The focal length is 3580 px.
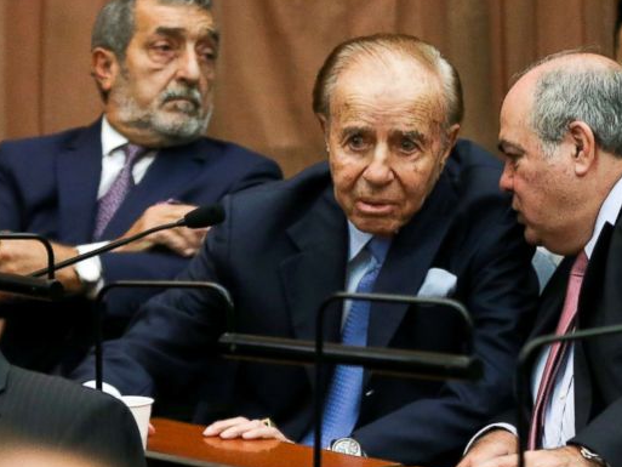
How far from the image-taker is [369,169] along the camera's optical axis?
22.9 feet

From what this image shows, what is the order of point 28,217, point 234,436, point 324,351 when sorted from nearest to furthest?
point 324,351, point 234,436, point 28,217

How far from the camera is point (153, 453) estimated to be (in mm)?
5710

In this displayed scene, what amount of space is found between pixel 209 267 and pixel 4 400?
234 centimetres

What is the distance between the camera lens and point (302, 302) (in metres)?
6.97

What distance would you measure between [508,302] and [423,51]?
0.77m

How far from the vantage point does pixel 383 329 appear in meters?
6.70

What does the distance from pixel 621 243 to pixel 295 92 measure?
13.1 feet

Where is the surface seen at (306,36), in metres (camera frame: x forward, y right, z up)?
(9.92, -0.01, 0.54)

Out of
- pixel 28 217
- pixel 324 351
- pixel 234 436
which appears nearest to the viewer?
pixel 324 351

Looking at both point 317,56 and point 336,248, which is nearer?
point 336,248

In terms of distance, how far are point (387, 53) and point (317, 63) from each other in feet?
8.85

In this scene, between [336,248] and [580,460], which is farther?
[336,248]

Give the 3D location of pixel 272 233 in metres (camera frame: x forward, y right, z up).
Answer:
(7.19, -0.08, 0.00)

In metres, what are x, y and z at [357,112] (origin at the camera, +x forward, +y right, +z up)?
(7.14, 0.09, 0.24)

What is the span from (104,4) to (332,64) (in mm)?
2248

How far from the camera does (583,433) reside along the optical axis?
555cm

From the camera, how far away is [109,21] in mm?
9093

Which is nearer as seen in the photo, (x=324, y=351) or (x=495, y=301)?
(x=324, y=351)

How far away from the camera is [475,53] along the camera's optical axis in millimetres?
9874

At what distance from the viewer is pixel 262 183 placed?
27.3 ft

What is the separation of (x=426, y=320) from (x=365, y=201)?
37cm

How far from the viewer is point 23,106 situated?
980 centimetres
